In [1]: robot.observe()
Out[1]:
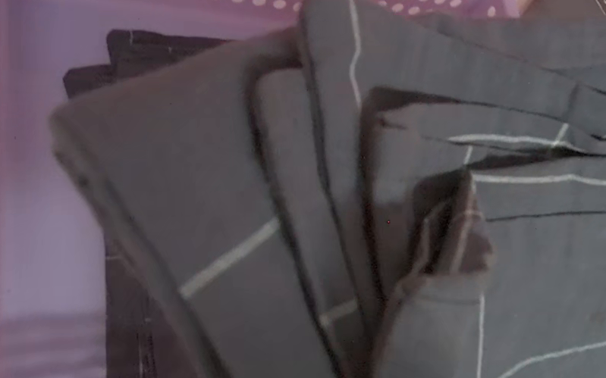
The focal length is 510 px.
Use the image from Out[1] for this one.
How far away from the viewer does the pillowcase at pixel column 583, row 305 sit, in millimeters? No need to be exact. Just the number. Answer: 137
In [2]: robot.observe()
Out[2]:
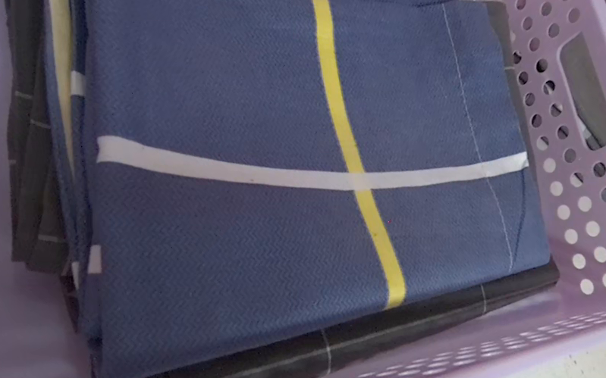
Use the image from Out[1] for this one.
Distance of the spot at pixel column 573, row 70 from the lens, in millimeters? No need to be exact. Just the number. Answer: 124
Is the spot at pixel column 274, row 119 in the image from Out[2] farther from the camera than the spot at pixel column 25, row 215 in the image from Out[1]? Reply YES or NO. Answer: NO
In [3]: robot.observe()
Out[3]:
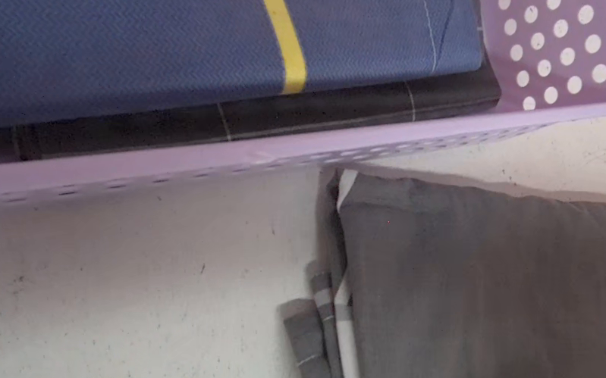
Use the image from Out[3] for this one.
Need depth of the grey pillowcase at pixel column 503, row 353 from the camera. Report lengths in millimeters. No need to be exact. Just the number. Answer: 264
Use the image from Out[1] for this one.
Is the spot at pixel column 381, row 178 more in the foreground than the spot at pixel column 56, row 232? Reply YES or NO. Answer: YES
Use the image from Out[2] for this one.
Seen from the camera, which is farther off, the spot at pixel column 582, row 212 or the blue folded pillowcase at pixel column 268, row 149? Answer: spot at pixel column 582, row 212
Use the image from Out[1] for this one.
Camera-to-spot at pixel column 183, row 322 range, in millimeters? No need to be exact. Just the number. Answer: 86
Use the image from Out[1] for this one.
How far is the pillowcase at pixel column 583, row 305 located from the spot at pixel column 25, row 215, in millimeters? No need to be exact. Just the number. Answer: 274
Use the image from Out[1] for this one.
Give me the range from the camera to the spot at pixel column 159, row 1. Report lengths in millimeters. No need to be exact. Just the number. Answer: 345
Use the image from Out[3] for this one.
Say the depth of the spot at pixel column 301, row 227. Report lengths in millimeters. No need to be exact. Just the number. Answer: 237
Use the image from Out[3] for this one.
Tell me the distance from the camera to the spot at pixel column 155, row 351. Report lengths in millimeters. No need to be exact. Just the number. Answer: 203
